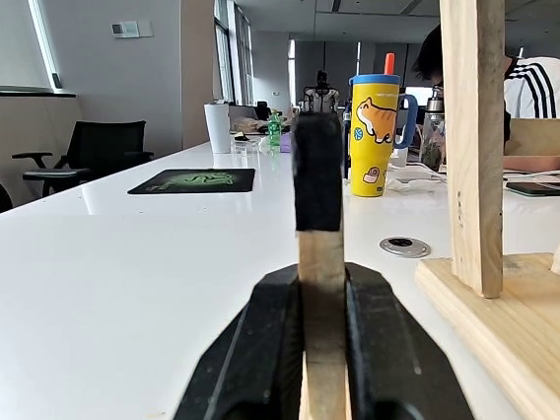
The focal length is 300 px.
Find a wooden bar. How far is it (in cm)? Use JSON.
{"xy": [472, 18], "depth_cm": 16.1}
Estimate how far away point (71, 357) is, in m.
0.187
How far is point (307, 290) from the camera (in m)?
0.079
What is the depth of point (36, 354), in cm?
18.8
